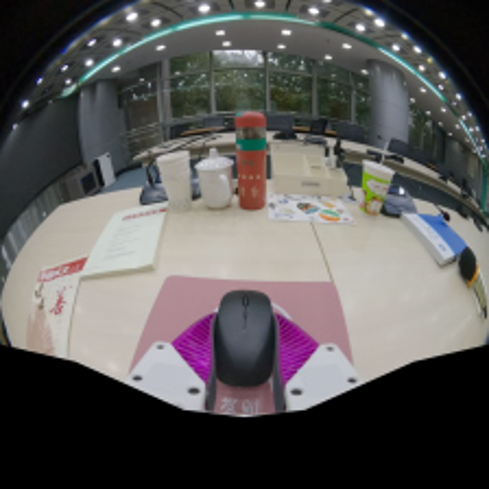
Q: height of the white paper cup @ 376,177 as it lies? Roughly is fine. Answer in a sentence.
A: The white paper cup @ 376,177 stands 13 cm high.
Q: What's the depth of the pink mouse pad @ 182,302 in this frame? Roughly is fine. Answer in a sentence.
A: The pink mouse pad @ 182,302 appears at a camera distance of 25 cm.
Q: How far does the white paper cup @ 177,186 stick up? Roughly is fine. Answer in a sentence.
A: As it sits, the white paper cup @ 177,186 is 9 cm tall.
